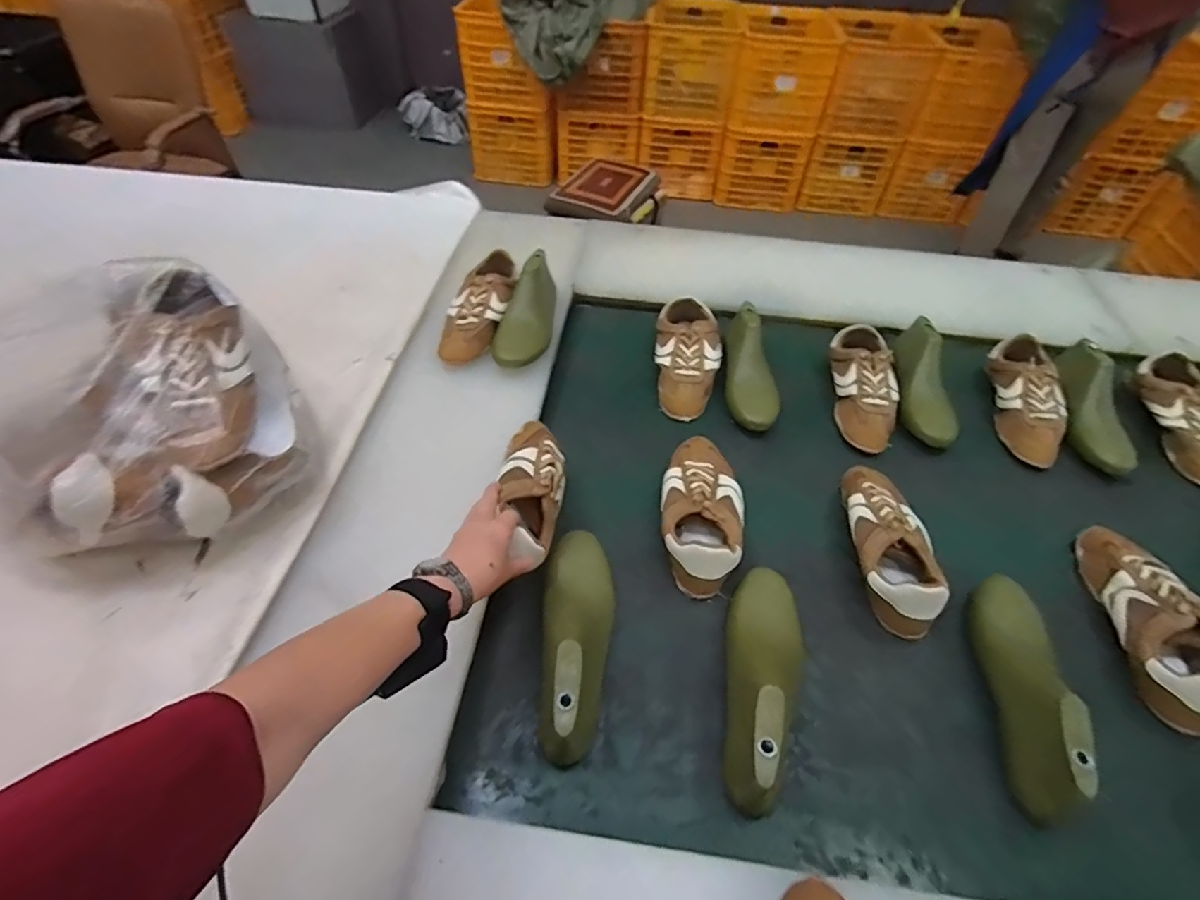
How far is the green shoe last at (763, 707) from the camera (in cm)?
58.0
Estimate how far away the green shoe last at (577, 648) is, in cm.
62.2
